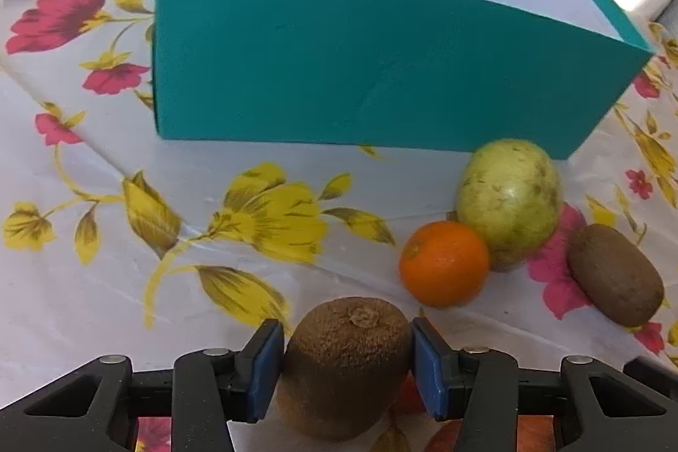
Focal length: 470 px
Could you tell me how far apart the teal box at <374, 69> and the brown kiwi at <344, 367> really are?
14.8 cm
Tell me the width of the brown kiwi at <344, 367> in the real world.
3.6 cm
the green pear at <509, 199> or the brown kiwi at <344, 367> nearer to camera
the brown kiwi
